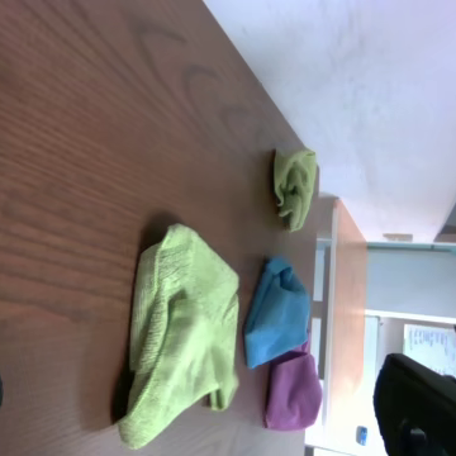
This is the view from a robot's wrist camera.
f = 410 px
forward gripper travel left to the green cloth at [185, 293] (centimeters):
25.9
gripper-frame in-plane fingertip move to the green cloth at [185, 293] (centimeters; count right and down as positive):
(0.1, 15.9)
